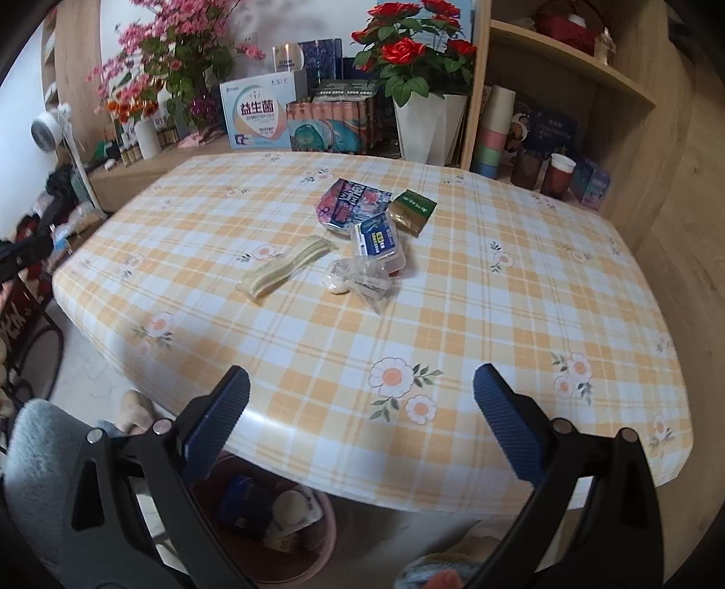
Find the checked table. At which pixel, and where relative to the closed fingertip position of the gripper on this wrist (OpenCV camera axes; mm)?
(453, 317), offset (94, -9, 152)

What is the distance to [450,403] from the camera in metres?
0.219

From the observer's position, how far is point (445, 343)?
26.1cm

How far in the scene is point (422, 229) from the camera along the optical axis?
384 mm

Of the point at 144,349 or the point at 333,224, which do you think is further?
the point at 333,224

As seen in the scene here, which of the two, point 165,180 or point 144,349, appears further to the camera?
point 165,180

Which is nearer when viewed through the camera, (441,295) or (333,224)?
(441,295)

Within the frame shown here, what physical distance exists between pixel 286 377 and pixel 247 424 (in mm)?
57

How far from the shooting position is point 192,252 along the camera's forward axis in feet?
1.159

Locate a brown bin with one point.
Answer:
(313, 547)

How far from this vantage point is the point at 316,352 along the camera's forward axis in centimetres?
25.4

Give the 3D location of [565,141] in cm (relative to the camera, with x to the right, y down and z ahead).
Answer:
(61.7, -45.4, 58.8)

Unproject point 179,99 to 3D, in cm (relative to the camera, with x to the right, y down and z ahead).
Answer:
(-77.0, -80.3, 76.8)

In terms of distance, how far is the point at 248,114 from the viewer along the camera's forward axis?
0.659 m

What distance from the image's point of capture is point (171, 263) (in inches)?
13.29

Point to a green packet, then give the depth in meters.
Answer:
[412, 210], 0.397 meters

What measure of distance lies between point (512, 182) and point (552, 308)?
443 mm

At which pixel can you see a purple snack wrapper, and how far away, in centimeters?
(351, 204), 38.8 centimeters

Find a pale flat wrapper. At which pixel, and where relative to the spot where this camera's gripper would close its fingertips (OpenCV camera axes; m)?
[287,267], offset (-0.088, -0.063, 0.185)

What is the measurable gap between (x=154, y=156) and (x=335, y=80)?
3.011ft

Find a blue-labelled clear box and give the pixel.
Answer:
(378, 239)

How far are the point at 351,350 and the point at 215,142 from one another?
102.3 cm

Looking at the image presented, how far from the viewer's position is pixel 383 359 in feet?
0.818
